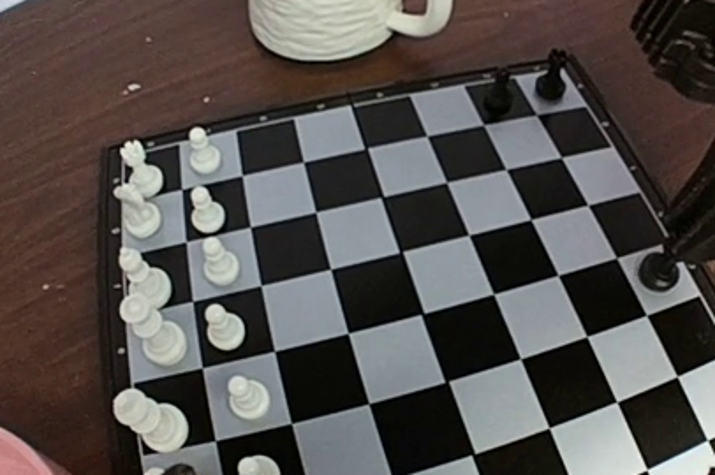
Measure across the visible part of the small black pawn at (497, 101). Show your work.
Real size: about 2.6 cm
Edges: (497, 71), (497, 118)
Apparent size = 118 - 71 = 47 px
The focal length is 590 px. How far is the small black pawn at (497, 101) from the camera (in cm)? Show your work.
Depth = focal length * real size / apparent size = 590 * 2.6 / 47 = 32.6 cm
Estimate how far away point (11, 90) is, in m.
0.33
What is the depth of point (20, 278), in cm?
25.2
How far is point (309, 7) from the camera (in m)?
0.32
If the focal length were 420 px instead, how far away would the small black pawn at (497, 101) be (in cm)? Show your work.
Depth = focal length * real size / apparent size = 420 * 2.6 / 47 = 23.2 cm
